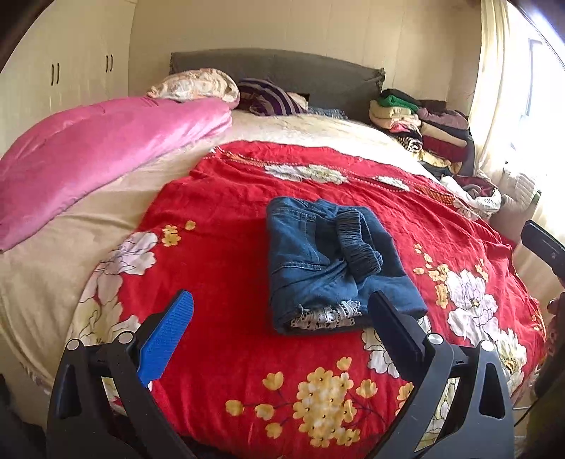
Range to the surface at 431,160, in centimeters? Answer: 139.6
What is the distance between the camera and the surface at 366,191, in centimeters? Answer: 46.5
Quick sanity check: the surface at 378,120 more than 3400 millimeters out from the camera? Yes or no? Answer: no
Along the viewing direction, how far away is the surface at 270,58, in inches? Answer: 61.8
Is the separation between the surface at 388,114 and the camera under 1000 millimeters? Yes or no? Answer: no
